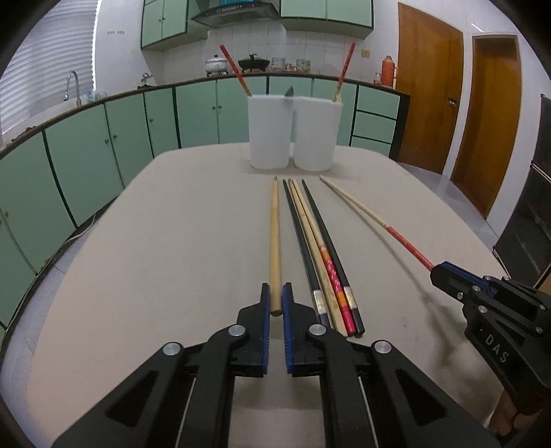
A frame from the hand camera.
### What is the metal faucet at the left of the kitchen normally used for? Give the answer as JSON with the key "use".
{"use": "dispensing water"}

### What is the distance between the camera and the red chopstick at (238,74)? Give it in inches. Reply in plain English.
It's 9.4 inches away.

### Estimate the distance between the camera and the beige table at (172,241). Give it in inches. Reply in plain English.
Somewhere near 7.9 inches.

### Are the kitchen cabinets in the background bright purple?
No, they are pale green.

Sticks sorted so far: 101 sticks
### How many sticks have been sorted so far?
101 sticks

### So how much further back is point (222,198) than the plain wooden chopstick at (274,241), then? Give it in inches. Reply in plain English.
About 3.4 inches further away.

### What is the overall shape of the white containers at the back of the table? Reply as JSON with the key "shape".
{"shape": "cylindrical"}

